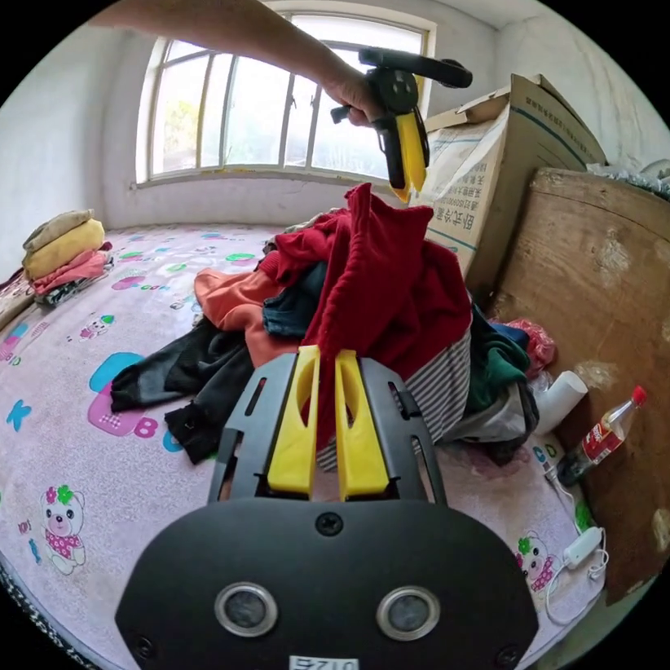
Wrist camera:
Operator: Tell me by how much point (268,205) is farther from the camera than point (455,284).
Robot: by 1684 millimeters
Operator: Tell me by how much point (222,342) is farther from the camera than point (473,389).
Robot: by 103 millimeters
Operator: Tell me by how much point (362,140) is farther from the camera than point (472,425).
Robot: by 1536 millimeters
Operator: i need the depth for point (134,366)
Robot: 423 millimeters or so.
Operator: Q: distance between point (473,389) and point (222,342)?
Robot: 568 millimeters
Operator: In the actual world, point (268,205) is how far from point (472,425)?
Robot: Around 2452 millimeters.
